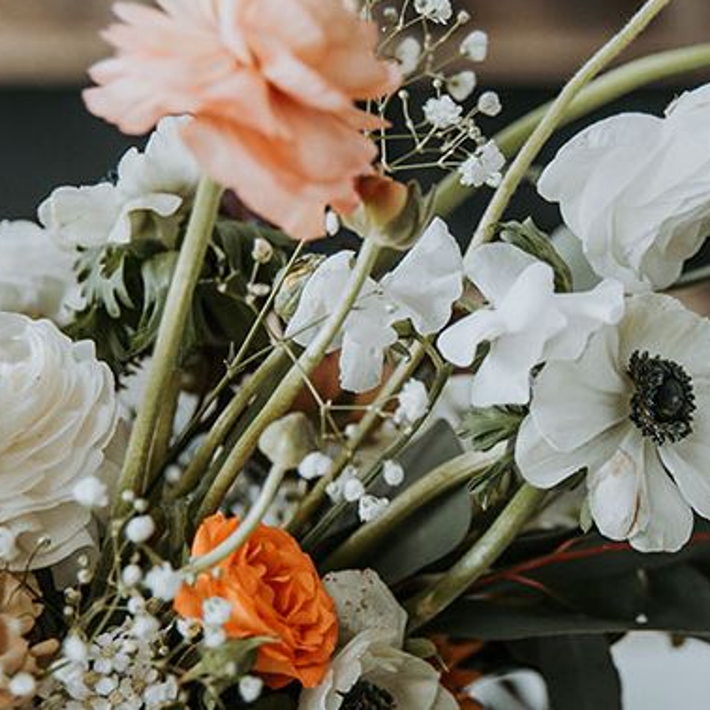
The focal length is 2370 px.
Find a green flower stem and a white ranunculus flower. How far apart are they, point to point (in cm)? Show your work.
Green flower stem: at (171, 342), depth ≈ 57.3 cm
White ranunculus flower: at (701, 171), depth ≈ 56.5 cm
Offset in the image plane ≈ 13.3 cm
Depth offset = 57.3 - 56.5 = 0.8 cm
Straight-line distance = sqrt(offset in the image plane^2 + depth offset^2) = sqrt(13.3^2 + 0.8^2) = 13.3 cm
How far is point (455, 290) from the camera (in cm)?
56.9
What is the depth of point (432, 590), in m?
0.64
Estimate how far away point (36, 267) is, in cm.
67.0
